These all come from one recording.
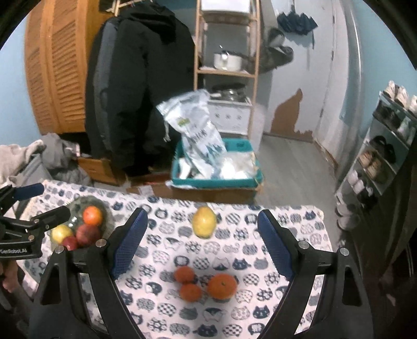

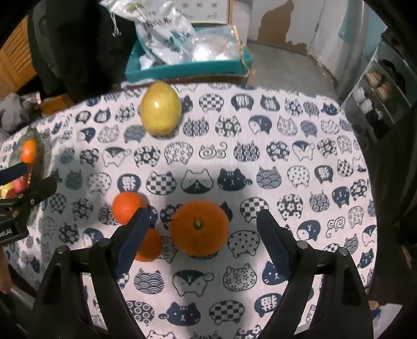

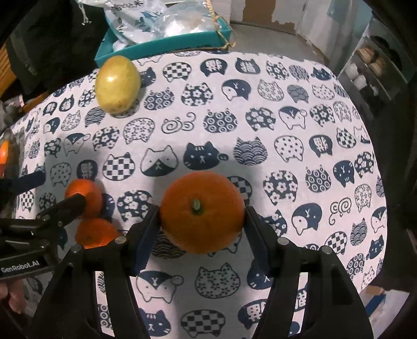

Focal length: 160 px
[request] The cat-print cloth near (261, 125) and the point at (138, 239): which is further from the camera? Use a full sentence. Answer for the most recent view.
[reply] Seen from the camera, of the cat-print cloth near (261, 125) and the point at (138, 239) the further one is the cat-print cloth near (261, 125).
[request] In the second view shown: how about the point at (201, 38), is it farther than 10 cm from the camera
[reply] Yes.
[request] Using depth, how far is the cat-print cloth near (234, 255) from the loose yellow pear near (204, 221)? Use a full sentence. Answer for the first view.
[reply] distance from the cat-print cloth near (234, 255) to the loose yellow pear near (204, 221) is roughly 12.3 cm
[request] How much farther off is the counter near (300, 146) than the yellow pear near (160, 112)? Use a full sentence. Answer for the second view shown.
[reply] The depth gap between the yellow pear near (160, 112) and the farther counter near (300, 146) is 3.3 cm.
